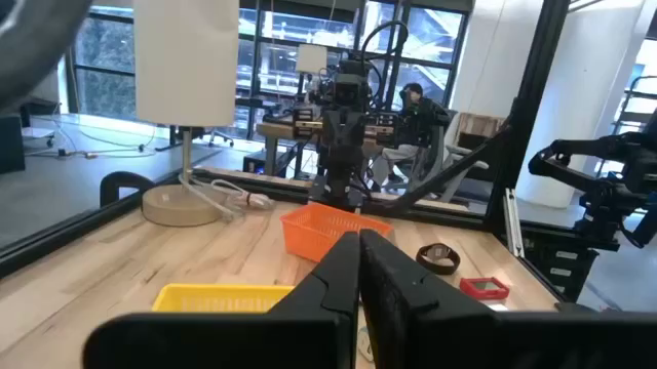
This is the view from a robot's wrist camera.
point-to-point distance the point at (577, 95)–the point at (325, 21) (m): 2.87
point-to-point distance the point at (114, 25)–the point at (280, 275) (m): 5.11
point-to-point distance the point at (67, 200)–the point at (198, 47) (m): 2.86
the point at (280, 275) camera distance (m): 0.47
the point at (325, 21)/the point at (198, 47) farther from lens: point at (325, 21)
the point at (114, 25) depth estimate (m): 4.21
